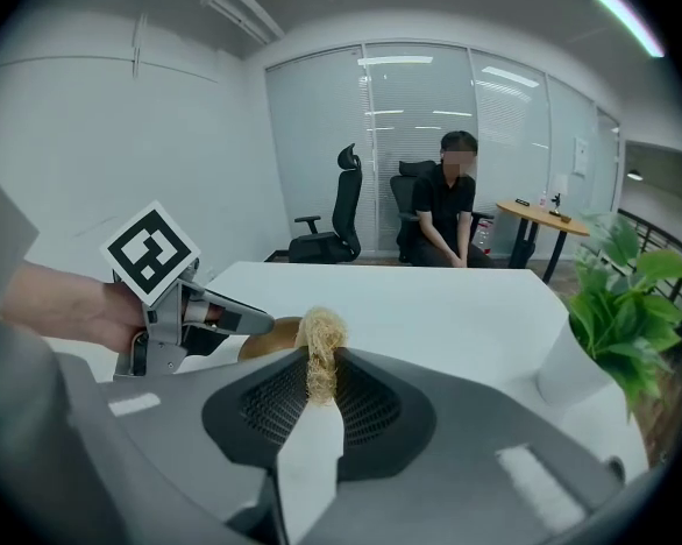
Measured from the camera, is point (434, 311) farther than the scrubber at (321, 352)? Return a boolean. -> true
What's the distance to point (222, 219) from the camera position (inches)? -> 52.4 in
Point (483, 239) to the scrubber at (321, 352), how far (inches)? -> 88.5 in
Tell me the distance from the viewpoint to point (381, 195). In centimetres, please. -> 175.5 cm
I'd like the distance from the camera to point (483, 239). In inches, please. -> 64.8 in
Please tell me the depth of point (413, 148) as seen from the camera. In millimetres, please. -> 1440 mm
